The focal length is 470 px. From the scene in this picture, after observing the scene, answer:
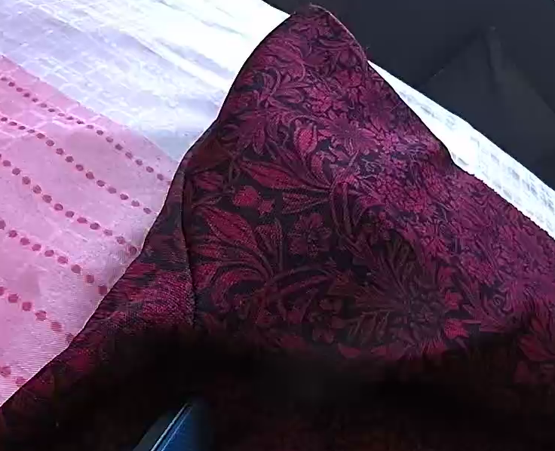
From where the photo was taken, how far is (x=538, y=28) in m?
0.967

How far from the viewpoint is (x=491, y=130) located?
101.4 cm

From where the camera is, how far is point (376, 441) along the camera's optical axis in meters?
0.141

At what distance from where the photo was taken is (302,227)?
0.139 m

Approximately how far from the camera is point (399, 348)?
0.431 ft

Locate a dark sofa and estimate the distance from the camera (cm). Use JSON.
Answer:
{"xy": [459, 6], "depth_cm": 99.5}

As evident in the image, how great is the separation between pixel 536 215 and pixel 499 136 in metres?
0.745

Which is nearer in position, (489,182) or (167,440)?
(167,440)

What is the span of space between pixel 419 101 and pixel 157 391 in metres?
0.370

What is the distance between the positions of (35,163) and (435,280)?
0.149 metres

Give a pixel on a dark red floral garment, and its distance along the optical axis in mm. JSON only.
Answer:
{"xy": [354, 247], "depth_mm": 141}

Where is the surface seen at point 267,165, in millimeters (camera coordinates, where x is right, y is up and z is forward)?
(-3, 19, 144)

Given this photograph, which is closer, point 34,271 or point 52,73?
point 34,271

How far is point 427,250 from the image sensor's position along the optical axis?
14.8 cm

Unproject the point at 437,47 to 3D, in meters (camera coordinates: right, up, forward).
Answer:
(0.378, 0.452, 1.050)

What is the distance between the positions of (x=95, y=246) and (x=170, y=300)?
0.047 metres

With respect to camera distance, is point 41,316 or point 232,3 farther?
point 232,3

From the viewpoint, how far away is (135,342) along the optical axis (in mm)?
109

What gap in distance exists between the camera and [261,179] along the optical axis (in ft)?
0.463
